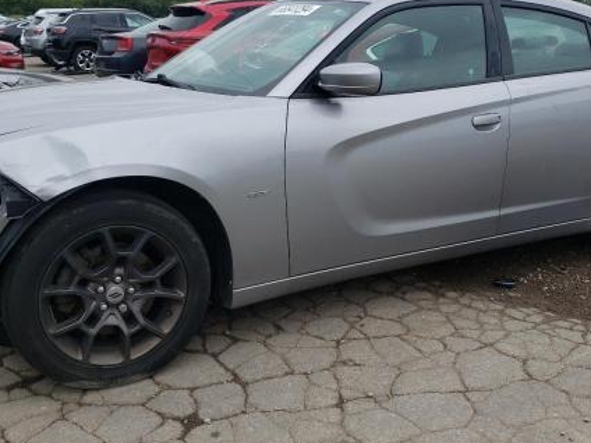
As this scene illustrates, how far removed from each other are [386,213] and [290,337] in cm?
74

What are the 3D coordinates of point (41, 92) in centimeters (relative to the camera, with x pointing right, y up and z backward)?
(-125, 63, -349)

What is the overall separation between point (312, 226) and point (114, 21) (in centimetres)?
1634

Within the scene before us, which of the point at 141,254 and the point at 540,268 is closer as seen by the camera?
the point at 141,254

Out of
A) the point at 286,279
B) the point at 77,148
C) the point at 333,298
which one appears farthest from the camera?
the point at 333,298

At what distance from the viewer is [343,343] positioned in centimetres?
332

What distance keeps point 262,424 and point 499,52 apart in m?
2.24

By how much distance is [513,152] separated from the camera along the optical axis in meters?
3.59

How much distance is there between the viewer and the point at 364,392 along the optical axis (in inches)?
115

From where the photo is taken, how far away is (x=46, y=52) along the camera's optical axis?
57.8 ft

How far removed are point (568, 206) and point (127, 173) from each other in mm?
2471

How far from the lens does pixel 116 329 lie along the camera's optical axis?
9.61ft

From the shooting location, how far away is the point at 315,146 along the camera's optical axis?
3072 millimetres

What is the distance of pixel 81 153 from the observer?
268 centimetres

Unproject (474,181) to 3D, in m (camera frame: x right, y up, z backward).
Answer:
(0.89, 0.20, -3.52)

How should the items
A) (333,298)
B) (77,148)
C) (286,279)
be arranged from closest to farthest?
1. (77,148)
2. (286,279)
3. (333,298)

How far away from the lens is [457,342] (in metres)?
3.33

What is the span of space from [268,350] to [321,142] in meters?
0.97

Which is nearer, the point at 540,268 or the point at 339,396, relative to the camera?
the point at 339,396

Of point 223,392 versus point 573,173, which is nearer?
point 223,392

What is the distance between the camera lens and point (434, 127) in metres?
3.35

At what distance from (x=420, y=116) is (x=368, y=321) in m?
1.04

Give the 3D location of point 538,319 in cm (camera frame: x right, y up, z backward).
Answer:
(123, -49, -359)
